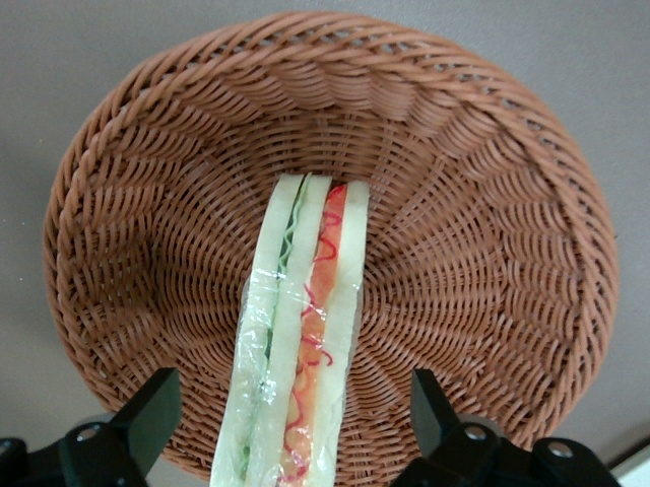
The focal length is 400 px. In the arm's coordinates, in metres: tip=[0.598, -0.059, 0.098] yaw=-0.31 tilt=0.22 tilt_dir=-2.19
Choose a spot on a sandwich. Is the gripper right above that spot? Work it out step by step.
Sandwich: pixel (299, 335)
Where the gripper would land: (298, 374)
Offset right in the image ≈ 0.000 m
Offset up in the image ≈ 0.015 m
Image right, in the arm's axes = (cos(yaw), sin(yaw)) = (cos(-0.31), sin(-0.31)) = (0.952, -0.305)
Image up, in the arm's axes = (-sin(yaw), cos(yaw)) = (0.305, 0.952)
Move = offset right × image right + offset up × image up = 0.000 × (0.952, -0.305) + 0.015 × (0.305, 0.952) = (0.005, 0.014) m
Target = tip + move = (0.598, -0.059) + (0.005, 0.014) = (0.603, -0.045) m
Length of the move = √(0.005² + 0.014²) = 0.015 m
Lined up (within 0.02 m)? 0.015 < 0.02, so yes
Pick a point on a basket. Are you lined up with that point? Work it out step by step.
Basket: pixel (477, 233)
Where the gripper would land: (298, 374)
Offset right in the image ≈ 0.093 m
Offset up in the image ≈ 0.035 m
Image right, in the arm's axes = (cos(yaw), sin(yaw)) = (cos(-0.31), sin(-0.31)) = (0.952, -0.305)
Image up, in the arm's axes = (-sin(yaw), cos(yaw)) = (0.305, 0.952)
Move = offset right × image right + offset up × image up = 0.093 × (0.952, -0.305) + 0.035 × (0.305, 0.952) = (0.099, 0.005) m
Target = tip + move = (0.598, -0.059) + (0.099, 0.005) = (0.697, -0.054) m
Length of the move = √(0.099² + 0.005²) = 0.099 m
Lined up (within 0.02 m)? 0.099 ≥ 0.02, so no
